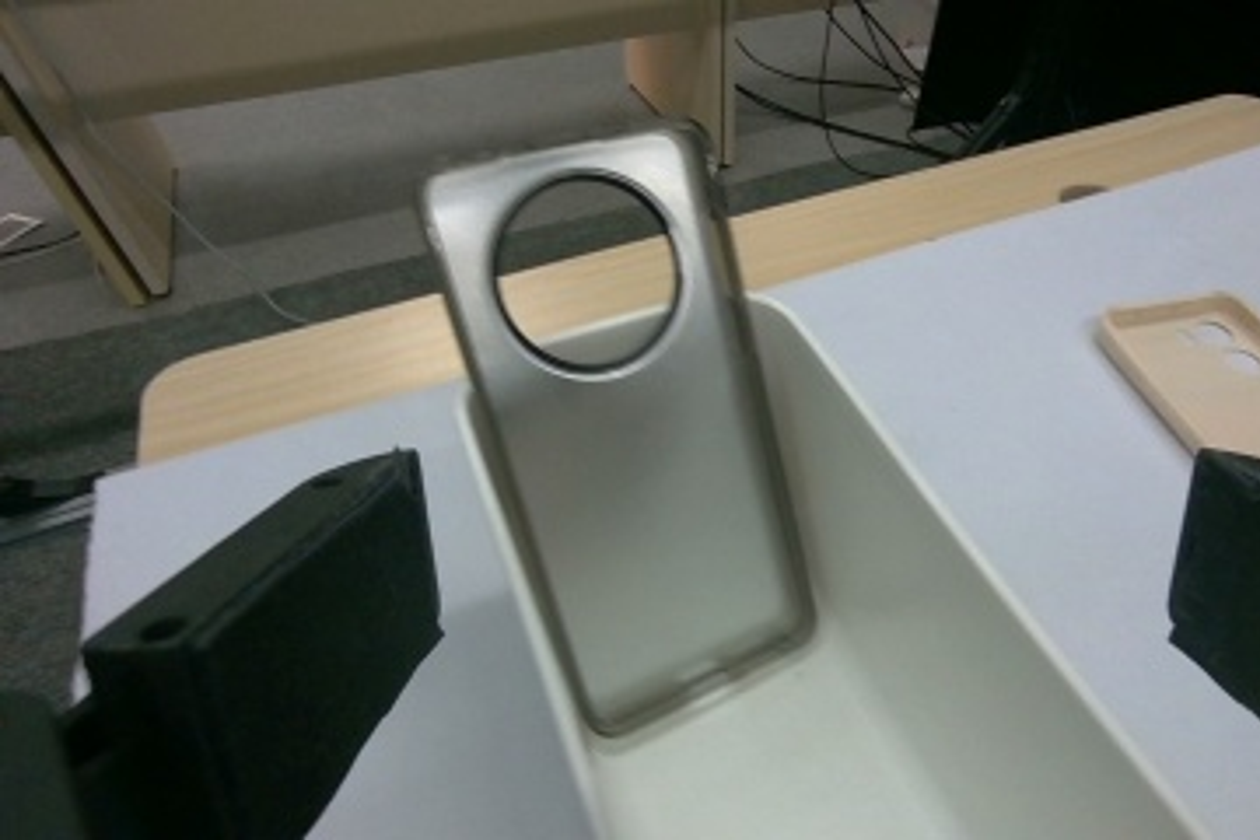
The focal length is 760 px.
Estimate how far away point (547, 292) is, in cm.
42.4
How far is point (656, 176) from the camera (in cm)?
20.8
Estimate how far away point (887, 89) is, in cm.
211.4
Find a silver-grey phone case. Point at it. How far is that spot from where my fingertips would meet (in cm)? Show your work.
Where the fingertips would meet: at (806, 470), depth: about 11.4 cm
Silver-grey phone case: at (631, 453), depth: about 21.6 cm
Forward = object depth - fingertip depth = 21.6 - 11.4 = 10.2 cm
Right of the fingertips: about -4.1 cm
Down from the fingertips: about 0.2 cm
Total distance = sqrt(forward^2 + right^2 + down^2) = sqrt(10.2^2 + (-4.1)^2 + 0.2^2) = 11.0 cm
